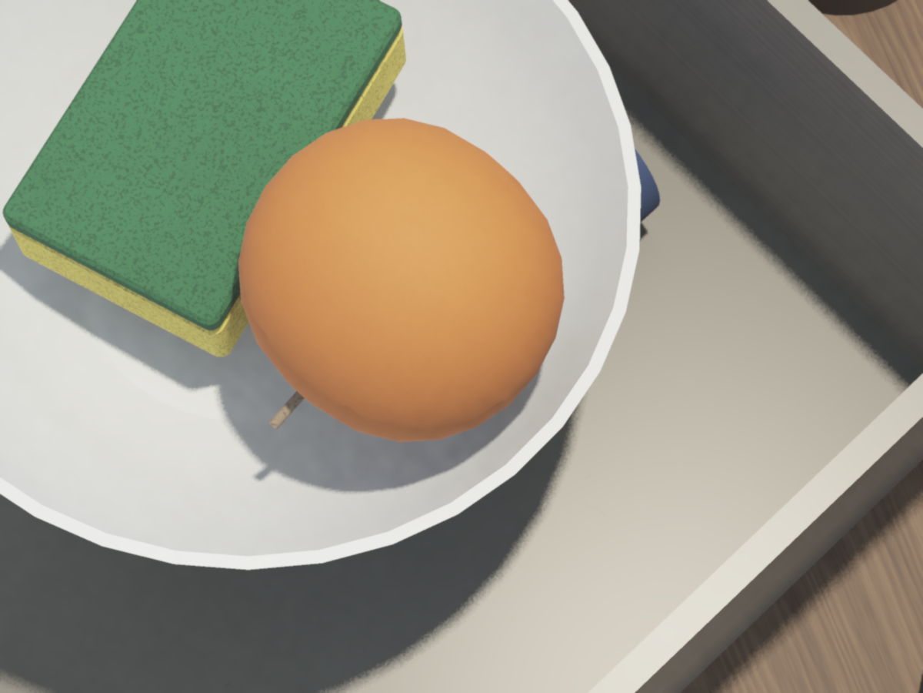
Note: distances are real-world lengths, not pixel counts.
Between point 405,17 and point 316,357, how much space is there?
0.423 feet

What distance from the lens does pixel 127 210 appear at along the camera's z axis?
2.071ft

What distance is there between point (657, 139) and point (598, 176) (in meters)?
0.10

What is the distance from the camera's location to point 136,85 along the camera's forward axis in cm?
64.1

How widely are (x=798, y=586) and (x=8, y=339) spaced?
0.716 feet

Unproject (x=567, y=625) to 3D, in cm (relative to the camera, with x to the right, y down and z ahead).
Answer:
(2.8, 7.4, 70.3)

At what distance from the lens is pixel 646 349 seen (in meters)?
0.72

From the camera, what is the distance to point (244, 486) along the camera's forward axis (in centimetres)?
64.6

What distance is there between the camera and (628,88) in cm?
74.6

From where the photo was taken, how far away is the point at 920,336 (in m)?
0.71

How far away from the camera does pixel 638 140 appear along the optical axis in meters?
0.74

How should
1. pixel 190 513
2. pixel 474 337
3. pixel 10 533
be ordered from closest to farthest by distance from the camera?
pixel 474 337
pixel 190 513
pixel 10 533

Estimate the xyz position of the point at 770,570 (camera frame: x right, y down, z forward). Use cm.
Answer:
(7.0, 5.1, 60.7)

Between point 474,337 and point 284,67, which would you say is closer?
point 474,337

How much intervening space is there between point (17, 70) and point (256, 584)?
0.488 ft

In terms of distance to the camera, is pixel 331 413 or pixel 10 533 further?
pixel 10 533

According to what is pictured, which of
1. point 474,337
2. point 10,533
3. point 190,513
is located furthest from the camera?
point 10,533

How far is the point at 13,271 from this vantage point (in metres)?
0.66

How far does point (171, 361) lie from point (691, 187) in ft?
0.53

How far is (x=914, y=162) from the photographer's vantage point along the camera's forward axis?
627mm

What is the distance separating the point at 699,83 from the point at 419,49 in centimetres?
7.6

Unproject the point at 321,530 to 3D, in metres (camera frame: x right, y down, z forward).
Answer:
(-0.033, 0.043, 0.620)
